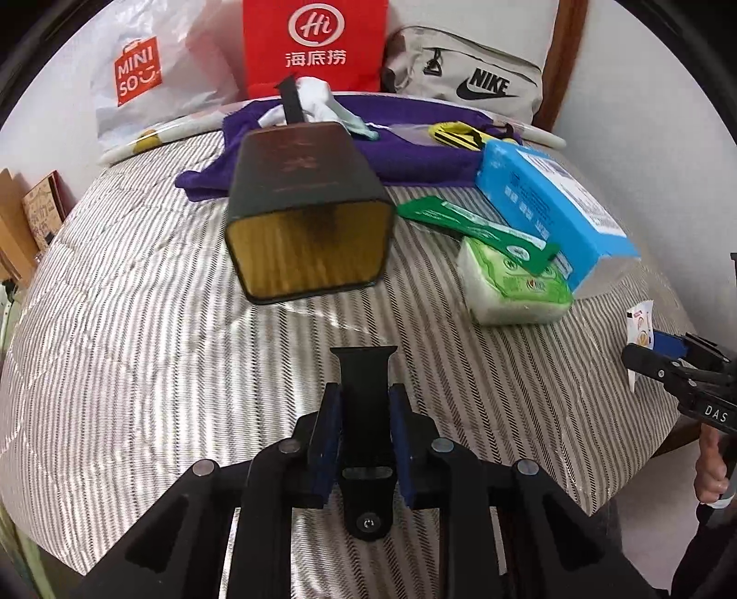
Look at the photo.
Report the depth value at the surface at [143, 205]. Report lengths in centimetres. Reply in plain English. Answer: Around 21 centimeters.
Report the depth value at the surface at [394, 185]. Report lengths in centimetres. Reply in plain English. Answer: Around 24 centimeters.
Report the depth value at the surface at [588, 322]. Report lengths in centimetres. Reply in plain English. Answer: Around 18 centimeters.
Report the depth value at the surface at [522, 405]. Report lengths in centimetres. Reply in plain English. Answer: Around 14 centimeters.
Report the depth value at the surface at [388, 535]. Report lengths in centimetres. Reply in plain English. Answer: Around 10 centimeters.
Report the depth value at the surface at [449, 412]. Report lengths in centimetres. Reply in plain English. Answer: Around 13 centimeters.
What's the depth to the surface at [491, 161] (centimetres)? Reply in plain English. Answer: I'd say 21 centimeters.
